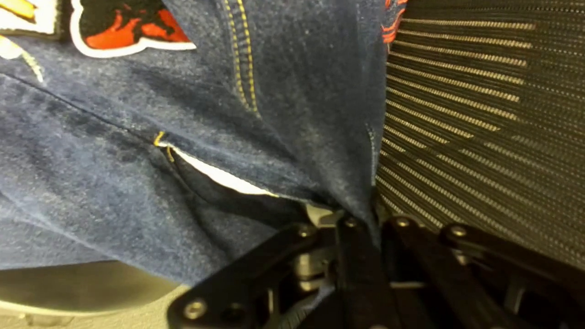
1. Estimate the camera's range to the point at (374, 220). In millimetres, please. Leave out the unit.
139
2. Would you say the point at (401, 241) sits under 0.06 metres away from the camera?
no
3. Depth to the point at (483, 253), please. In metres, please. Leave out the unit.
0.109
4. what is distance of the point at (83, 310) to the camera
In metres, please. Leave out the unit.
0.336
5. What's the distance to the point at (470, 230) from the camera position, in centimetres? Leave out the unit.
11.9
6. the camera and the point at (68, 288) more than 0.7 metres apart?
no
